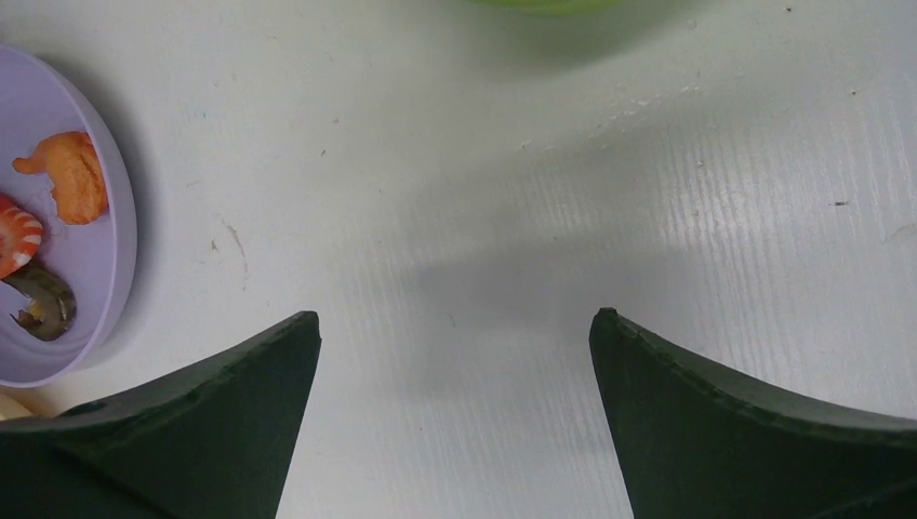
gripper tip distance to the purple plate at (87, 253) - 26.2 cm
